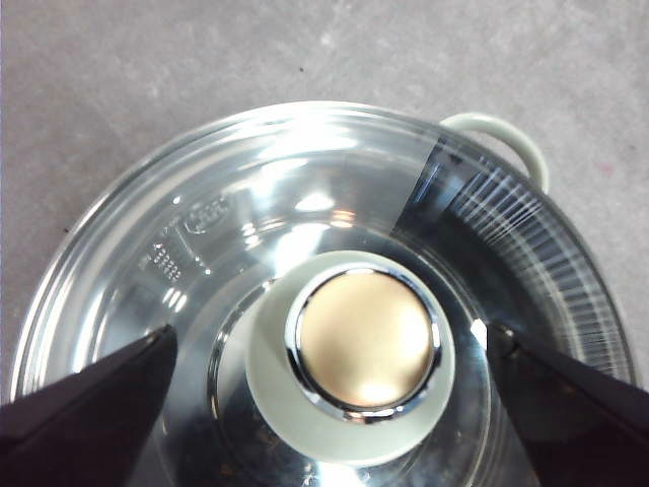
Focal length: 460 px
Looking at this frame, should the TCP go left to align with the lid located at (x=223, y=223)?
yep

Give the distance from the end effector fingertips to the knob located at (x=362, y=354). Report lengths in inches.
The gap is 0.4 inches.

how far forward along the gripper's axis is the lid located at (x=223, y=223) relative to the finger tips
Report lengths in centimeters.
Looks like 10.4 centimeters.

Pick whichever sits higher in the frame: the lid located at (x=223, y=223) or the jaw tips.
The lid located at (x=223, y=223) is higher in the frame.

